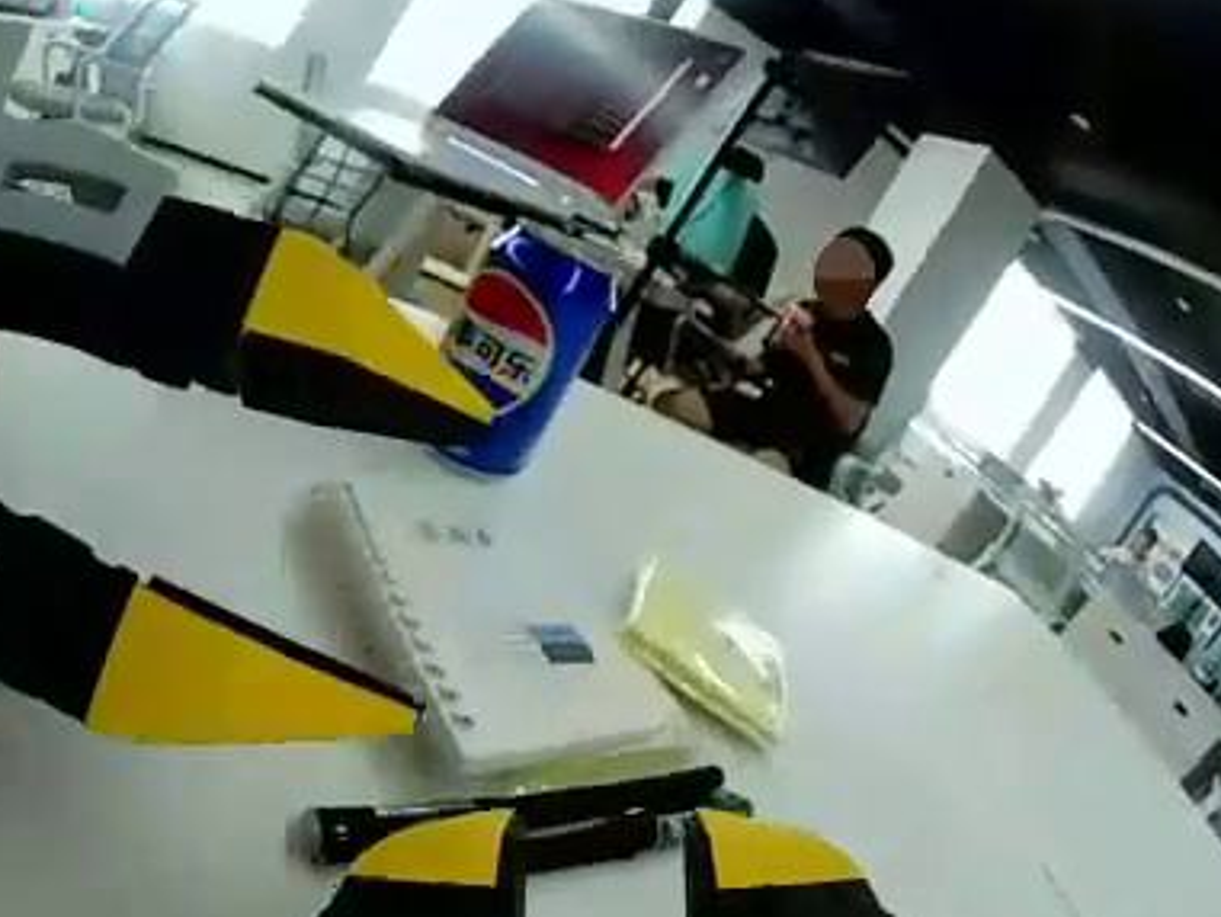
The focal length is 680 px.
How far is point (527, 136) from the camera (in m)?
0.651
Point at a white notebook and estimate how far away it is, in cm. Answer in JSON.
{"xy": [482, 620], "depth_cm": 19.7}
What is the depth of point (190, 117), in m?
2.936
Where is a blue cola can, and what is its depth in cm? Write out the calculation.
Location: (539, 302)
Edge pixels: (456, 463), (573, 238)
Span in the image = sqrt((573 - 456)**2 + (463 - 238)**2) = 254 px
Real span ~ 11.2 cm
Depth = focal length * real span / span in the image = 680 * 11.2 / 254 = 30.0 cm
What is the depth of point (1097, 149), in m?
2.371
